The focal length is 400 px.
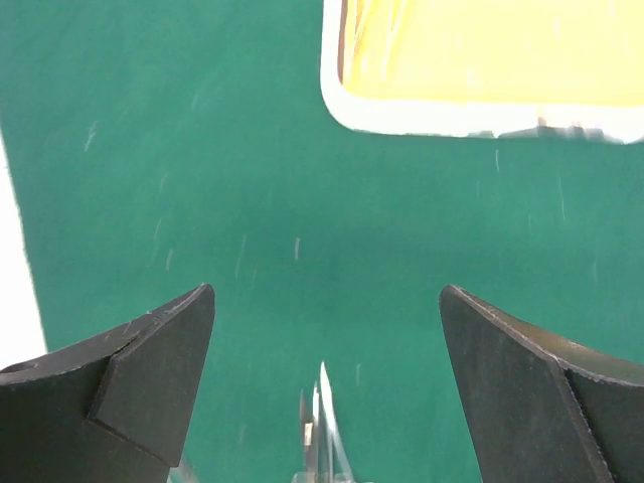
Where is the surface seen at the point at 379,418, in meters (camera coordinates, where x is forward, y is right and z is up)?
(0.360, 0.046, -0.156)

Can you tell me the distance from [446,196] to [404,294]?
0.288 feet

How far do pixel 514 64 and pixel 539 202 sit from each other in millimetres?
103

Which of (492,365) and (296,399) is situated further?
(296,399)

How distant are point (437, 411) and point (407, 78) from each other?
279 millimetres

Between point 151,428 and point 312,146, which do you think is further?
point 312,146

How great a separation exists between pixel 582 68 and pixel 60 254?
19.16 inches

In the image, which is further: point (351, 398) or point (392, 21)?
point (351, 398)

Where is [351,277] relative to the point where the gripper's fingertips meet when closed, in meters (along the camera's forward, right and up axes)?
(0.191, 0.020, -0.007)

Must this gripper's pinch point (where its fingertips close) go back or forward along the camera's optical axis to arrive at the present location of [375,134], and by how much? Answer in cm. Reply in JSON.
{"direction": "forward", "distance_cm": 16.5}

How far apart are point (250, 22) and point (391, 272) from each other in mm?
235

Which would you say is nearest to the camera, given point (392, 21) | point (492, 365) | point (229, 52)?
point (492, 365)

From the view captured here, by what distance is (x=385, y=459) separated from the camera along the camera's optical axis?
36.6cm

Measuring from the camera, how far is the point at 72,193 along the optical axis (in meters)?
0.38

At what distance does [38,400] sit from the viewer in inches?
2.37

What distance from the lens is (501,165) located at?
0.30m

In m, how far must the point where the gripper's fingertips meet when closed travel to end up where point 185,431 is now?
0.06

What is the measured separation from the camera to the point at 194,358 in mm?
128

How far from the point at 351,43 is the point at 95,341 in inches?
11.18

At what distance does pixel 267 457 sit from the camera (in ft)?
1.29

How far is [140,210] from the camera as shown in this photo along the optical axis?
36.9 cm

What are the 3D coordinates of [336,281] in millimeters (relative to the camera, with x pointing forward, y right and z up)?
(344, 6, -29)

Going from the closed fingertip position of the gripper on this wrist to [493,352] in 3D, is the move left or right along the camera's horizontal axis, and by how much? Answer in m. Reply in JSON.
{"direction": "right", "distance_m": 0.044}

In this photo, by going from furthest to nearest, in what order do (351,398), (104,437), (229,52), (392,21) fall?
(351,398) → (229,52) → (392,21) → (104,437)

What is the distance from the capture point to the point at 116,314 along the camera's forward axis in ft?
1.30

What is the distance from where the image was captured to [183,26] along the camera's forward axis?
32.9 cm

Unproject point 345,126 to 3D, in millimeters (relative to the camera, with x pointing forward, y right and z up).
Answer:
(318, 13, 98)
